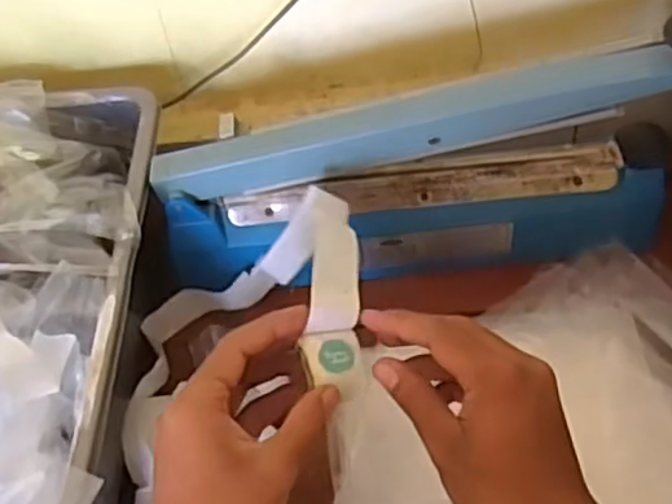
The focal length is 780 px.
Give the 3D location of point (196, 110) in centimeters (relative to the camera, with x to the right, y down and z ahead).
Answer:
(-12.6, -12.8, 70.4)

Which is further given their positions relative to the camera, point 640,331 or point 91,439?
point 640,331

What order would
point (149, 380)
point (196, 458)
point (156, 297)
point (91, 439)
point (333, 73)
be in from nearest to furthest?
point (196, 458)
point (91, 439)
point (149, 380)
point (156, 297)
point (333, 73)

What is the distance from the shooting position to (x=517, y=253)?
24.62 inches

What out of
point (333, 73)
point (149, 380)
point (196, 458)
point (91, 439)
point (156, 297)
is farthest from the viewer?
point (333, 73)

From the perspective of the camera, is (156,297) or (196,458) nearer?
(196,458)

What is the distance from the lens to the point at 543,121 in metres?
0.553

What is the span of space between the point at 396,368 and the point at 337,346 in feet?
0.128

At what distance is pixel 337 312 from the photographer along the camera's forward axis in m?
0.461

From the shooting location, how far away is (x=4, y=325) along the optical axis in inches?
18.46

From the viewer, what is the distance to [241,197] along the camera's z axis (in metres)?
0.593

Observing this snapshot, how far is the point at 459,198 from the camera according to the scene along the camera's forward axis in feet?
1.952

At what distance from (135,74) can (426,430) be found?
17.19 inches

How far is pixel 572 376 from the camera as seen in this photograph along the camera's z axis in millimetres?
571

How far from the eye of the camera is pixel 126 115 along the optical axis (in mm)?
632

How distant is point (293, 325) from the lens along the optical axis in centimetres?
44.7

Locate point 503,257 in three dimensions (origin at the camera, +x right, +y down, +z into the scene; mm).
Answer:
(136, 4, 628)

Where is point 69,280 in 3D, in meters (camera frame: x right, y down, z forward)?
(-0.166, 0.017, 0.491)

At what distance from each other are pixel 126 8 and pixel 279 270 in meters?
0.263

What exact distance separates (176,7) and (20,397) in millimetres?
355

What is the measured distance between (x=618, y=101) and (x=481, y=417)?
0.263 m

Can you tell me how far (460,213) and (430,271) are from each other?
6.4 cm

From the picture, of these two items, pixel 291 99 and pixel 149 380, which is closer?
pixel 149 380
